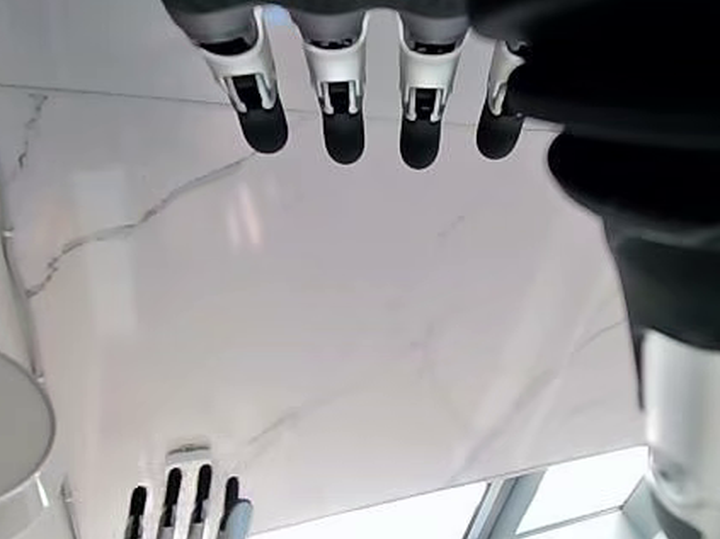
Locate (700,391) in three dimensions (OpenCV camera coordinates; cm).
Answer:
(6.3, 2.3, 9.3)

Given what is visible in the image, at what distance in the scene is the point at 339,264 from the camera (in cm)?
75.1

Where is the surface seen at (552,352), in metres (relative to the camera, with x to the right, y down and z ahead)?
(0.375, 0.163, 1.005)

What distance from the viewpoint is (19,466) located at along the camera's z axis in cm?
35.5

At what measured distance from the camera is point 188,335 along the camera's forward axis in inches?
29.09

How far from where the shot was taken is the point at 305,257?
728 millimetres

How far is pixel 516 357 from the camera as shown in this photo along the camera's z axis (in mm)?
981

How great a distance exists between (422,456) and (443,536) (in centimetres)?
112.0

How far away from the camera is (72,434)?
771mm

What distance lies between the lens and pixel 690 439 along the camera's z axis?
0.105 m

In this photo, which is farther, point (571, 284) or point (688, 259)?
point (571, 284)

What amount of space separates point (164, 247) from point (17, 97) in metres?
0.201

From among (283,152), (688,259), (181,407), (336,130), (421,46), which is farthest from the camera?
(181,407)

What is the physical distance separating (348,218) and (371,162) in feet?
0.272

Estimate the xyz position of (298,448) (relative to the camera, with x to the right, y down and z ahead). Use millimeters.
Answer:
(-103, 307, 931)

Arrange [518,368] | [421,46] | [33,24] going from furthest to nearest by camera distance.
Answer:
[518,368] > [33,24] > [421,46]

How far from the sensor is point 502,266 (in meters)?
0.839

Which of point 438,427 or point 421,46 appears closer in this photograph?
point 421,46

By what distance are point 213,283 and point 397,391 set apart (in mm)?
391

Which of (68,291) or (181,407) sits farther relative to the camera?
(181,407)

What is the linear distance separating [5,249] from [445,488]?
930 millimetres

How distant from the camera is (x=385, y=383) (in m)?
0.910

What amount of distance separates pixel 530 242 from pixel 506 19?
80.6cm
